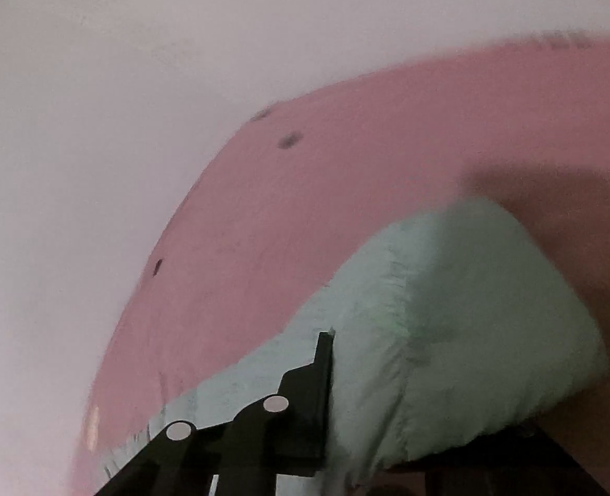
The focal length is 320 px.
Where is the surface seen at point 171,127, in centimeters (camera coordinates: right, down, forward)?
(-31.5, -27.5, 65.5)

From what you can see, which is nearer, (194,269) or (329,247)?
(329,247)

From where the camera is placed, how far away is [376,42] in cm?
35.6

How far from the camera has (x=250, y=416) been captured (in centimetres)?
7.6

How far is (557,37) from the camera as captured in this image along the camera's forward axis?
7.43 inches

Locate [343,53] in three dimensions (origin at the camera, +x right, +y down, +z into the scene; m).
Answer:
(0.046, -0.290, 0.410)

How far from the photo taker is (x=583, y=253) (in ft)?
0.360

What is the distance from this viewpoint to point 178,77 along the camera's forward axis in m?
0.635

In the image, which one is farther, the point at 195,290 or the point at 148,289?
the point at 148,289

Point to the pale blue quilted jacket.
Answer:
(450, 329)

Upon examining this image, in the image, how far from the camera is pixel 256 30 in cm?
45.6

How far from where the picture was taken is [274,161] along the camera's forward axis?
0.484m

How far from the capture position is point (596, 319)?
0.091 meters

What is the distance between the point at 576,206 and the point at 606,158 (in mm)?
44

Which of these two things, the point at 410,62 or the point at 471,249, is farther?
the point at 410,62

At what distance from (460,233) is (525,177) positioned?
87 millimetres

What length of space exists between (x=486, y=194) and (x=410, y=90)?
205mm

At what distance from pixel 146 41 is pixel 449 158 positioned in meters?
0.742
